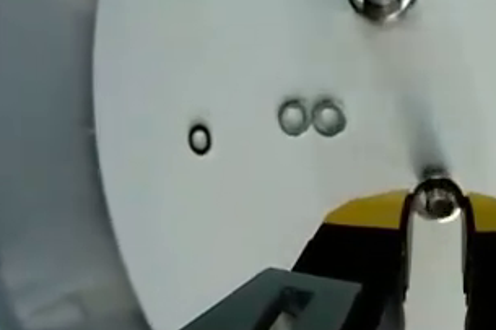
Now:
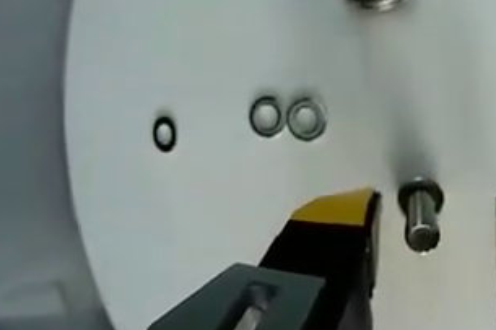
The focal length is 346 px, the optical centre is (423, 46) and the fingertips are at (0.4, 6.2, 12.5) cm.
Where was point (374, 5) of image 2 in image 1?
[382, 19]
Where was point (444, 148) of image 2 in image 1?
[452, 141]
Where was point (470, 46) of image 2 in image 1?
[467, 50]
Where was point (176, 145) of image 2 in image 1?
[211, 149]
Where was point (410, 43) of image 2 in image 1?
[416, 50]
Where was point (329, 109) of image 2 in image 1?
[348, 109]
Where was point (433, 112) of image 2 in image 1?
[439, 110]
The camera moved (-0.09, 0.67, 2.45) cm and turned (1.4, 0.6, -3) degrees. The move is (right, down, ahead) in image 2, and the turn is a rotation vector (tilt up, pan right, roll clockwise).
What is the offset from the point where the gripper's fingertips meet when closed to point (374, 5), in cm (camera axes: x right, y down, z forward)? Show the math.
Match in image 1: (382, 19)
Lens distortion: small
With the camera's turn undone = (382, 19) rotated by (-1.4, -0.6, 3) degrees = (380, 25)
Disparity in y = 25 - 5 = 20 px
Pixels from centre = 25 - 46 = -21 px
Depth = (focal length * move down - pixels from centre * move ahead) / disparity = (346 * 0.67 - (-21) * 2.45) / 20 = (231.82 - (-51.45)) / 20 = 283.27 / 20 = 14.2 cm
Right of the camera = (x - centre x) * depth / focal length = (374 - 423) * 14.2 / 346 = -2.0 cm
Down from the camera = (y - centre y) * depth / focal length = (5 - 46) * 14.2 / 346 = -1.7 cm
Offset = (right, down, depth) - fingertips = (-2.0, -1.7, 14.2) - (0.4, 6.2, 12.5) = (-2.4, -7.9, 1.7) cm
Is that point where the fingertips would close? no
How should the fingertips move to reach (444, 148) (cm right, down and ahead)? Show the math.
Match in image 1: (452, 141)
Lens distortion: small
With the camera's turn undone = (452, 141) rotated by (-1.4, -0.6, 3) degrees = (443, 151)
Disparity in y = 151 - 148 = 3 px, too small to triangulate
Estimated depth ≈ 14.3 cm
Right of the camera ≈ 0.9 cm
Down from the camera ≈ 4.4 cm
Offset = (right, down, depth) - fingertips = (0.9, 4.4, 14.3) - (0.4, 6.2, 12.5) = (0.5, -1.8, 1.8) cm
Is that point where the fingertips would close? no
